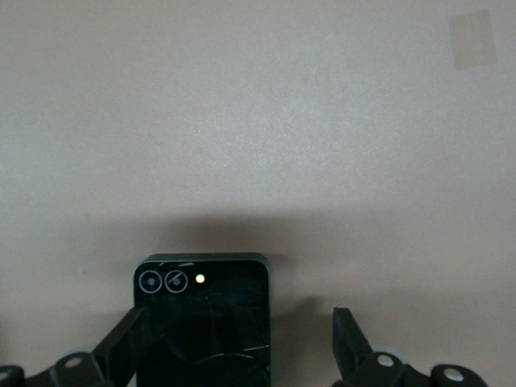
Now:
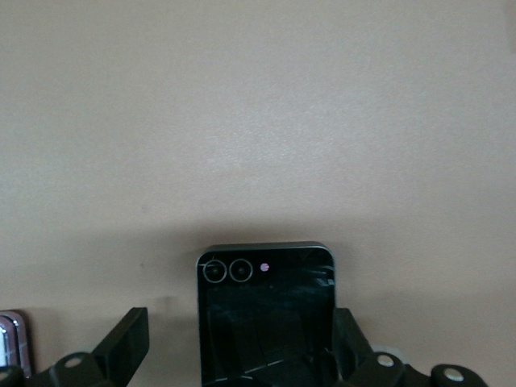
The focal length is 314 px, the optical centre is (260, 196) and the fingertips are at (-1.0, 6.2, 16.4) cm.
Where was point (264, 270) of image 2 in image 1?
[199, 281]
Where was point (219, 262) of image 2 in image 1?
[155, 273]
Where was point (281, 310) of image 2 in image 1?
[217, 318]
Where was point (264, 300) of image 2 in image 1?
[199, 310]
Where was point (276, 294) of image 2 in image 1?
[211, 305]
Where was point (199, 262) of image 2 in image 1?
[136, 272]
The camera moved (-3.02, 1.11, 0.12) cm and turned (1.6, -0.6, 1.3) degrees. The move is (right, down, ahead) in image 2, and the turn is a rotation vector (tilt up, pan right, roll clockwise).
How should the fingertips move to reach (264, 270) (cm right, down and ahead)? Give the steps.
Match in image 1: (199, 281)
Lens distortion: small
Without the rotation = (199, 281) rotated by (-1.6, 0.6, -1.3) degrees = (204, 292)
Disparity in x = 204 - 264 = -60 px
Pixels from centre = 204 - 260 = -56 px
Depth = (focal length * move right - pixels from centre * move ahead) / disparity = (314 * (-3.02) - (-56) * 0.12) / (-60) = (-948.28 - (-6.72)) / (-60) = -941.56 / (-60) = 15.7 cm
Right of the camera = (x - centre x) * depth / focal length = (264 - 260) * 15.7 / 314 = 0.2 cm
Down from the camera = (y - centre y) * depth / focal length = (270 - 196) * 15.7 / 314 = 3.7 cm
From the fingertips = (right, down, depth) - fingertips = (0.2, 3.7, 15.7) - (-1.0, 6.2, 16.4) = (1.2, -2.5, -0.7) cm
Is that point where the fingertips would close? no
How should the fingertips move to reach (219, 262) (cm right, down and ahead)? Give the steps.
Match in image 1: (155, 273)
Lens distortion: small
Without the rotation = (155, 273) rotated by (-1.6, 0.6, -1.3) degrees = (160, 284)
Disparity in x = 160 - 219 = -59 px
Pixels from centre = 160 - 260 = -100 px
Depth = (focal length * move right - pixels from centre * move ahead) / disparity = (314 * (-3.02) - (-100) * 0.12) / (-59) = (-948.28 - (-12)) / (-59) = -936.28 / (-59) = 15.9 cm
Right of the camera = (x - centre x) * depth / focal length = (219 - 260) * 15.9 / 314 = -2.1 cm
Down from the camera = (y - centre y) * depth / focal length = (262 - 196) * 15.9 / 314 = 3.3 cm
From the fingertips = (right, down, depth) - fingertips = (-2.1, 3.3, 15.9) - (-1.0, 6.2, 16.4) = (-1.1, -2.9, -0.5) cm
Is that point where the fingertips would close? no
